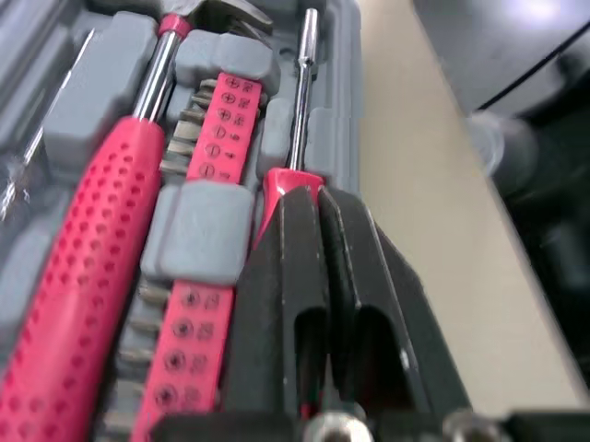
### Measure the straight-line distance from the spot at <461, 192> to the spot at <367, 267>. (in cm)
approx. 10.8 centimetres

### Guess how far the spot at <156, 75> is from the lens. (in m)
approx. 0.128 metres

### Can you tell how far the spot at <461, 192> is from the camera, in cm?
approx. 15.2 centimetres

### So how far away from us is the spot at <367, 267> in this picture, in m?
approx. 0.062 metres

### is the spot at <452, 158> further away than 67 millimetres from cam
yes

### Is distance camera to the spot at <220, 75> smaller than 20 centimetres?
yes

